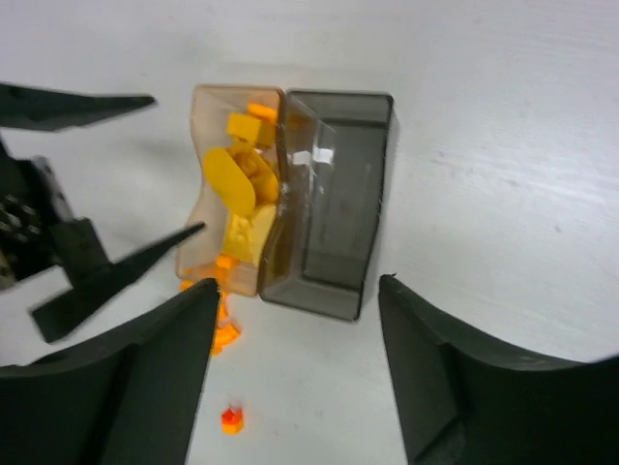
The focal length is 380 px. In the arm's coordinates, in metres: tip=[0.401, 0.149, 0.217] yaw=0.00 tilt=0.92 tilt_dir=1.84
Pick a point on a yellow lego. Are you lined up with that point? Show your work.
Yellow lego: pixel (246, 128)
Spot straight below the gripper: (381, 257)
Offset right in the image ~ -0.107 m
Offset up in the image ~ 0.111 m
Image right, in the arm's axes = (cos(yaw), sin(yaw)) = (cos(0.00), sin(0.00)) = (1.000, 0.000)
Image up, in the arm's axes = (-sin(yaw), cos(yaw)) = (0.000, 1.000)
Move = offset right * image right + offset up * image up = -0.107 * (1.000, 0.000) + 0.111 * (0.000, 1.000) = (-0.107, 0.111) m
Goal = tip + move = (0.401, 0.149) + (-0.107, 0.111) = (0.294, 0.260) m
Length of the move = sqrt((-0.107)**2 + 0.111**2) = 0.154 m
Lined up (within 0.02 m)? 0.154 >= 0.02, so no
